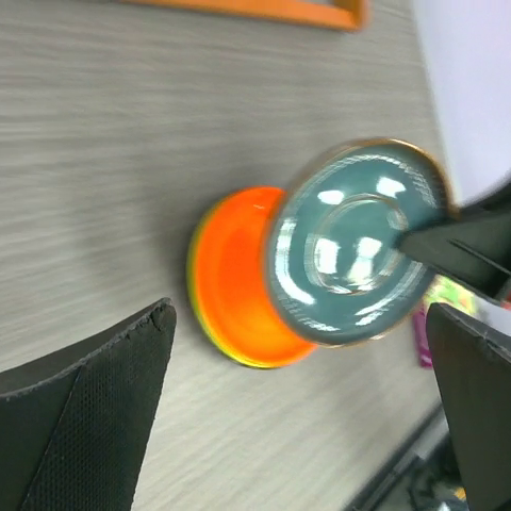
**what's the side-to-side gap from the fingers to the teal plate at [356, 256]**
It comes to 3.1cm right.

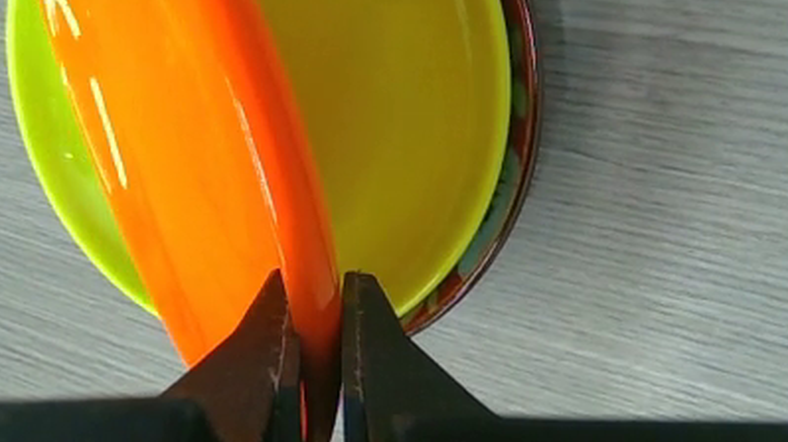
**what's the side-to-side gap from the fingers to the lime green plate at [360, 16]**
It comes to 0.7cm right.

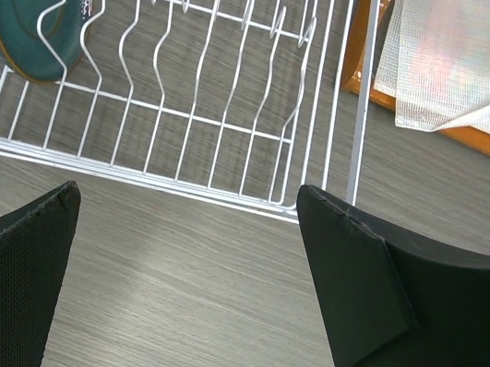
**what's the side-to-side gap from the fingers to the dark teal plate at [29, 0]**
It comes to 12.5cm left.

